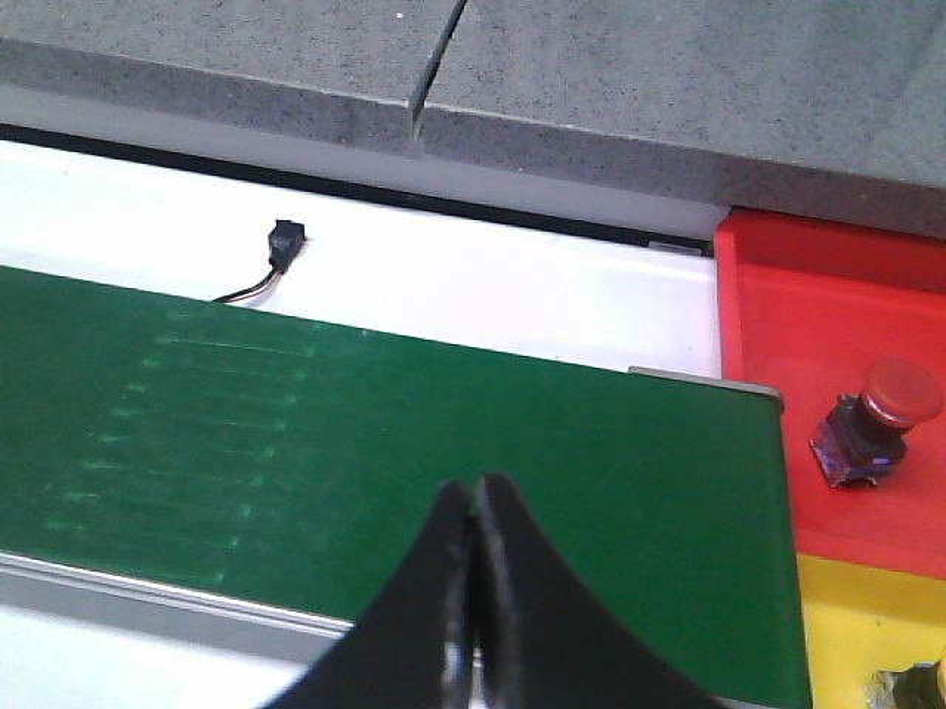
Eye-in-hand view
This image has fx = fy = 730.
Would a gripper nudging the yellow tray at column 872, row 619 straight to the image's vertical midline push it left or right?
A) right
B) left
B)
If you push the red button at column 902, row 395 sideways from its right side, as seen from the camera, does it move toward the gripper or away from the gripper?
A) toward the gripper
B) away from the gripper
A)
